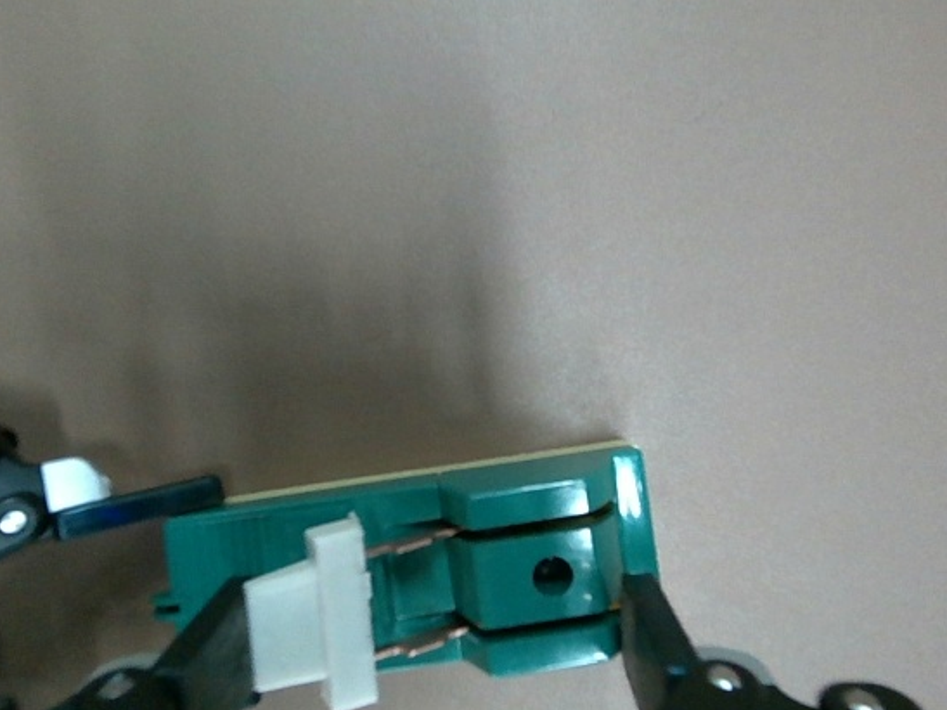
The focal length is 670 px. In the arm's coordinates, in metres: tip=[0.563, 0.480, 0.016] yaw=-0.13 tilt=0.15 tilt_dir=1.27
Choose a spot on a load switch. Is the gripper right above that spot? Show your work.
Load switch: at (530, 577)
Spot straight below the gripper: (439, 604)
Error right in the image ≈ 0.021 m
Error up in the image ≈ 0.011 m
Image right, in the arm's axes = (cos(yaw), sin(yaw)) = (cos(-0.13), sin(-0.13)) = (0.992, -0.130)
Image up, in the arm's axes = (-sin(yaw), cos(yaw)) = (0.130, 0.992)
Move = error right * image right + error up * image up = 0.021 * (0.992, -0.130) + 0.011 * (0.130, 0.992) = (0.022, 0.008) m
Goal = tip + move = (0.563, 0.480) + (0.022, 0.008) = (0.585, 0.488) m
Distance to move = sqrt(0.022^2 + 0.008^2) = 0.023 m
Lined up (within 0.02 m)? 0.023 >= 0.02, so no
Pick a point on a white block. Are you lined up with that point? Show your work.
White block: at (314, 608)
Spot straight below the gripper: (439, 604)
Error right in the image ≈ -0.025 m
Error up in the image ≈ 0.007 m
Image right, in the arm's axes = (cos(yaw), sin(yaw)) = (cos(-0.13), sin(-0.13)) = (0.992, -0.130)
Image up, in the arm's axes = (-sin(yaw), cos(yaw)) = (0.130, 0.992)
Move = error right * image right + error up * image up = -0.025 * (0.992, -0.130) + 0.007 * (0.130, 0.992) = (-0.024, 0.010) m
Goal = tip + move = (0.563, 0.480) + (-0.024, 0.010) = (0.539, 0.490) m
Distance to move = sqrt((-0.024)^2 + 0.010^2) = 0.026 m
Lined up (within 0.02 m)? 0.026 >= 0.02, so no
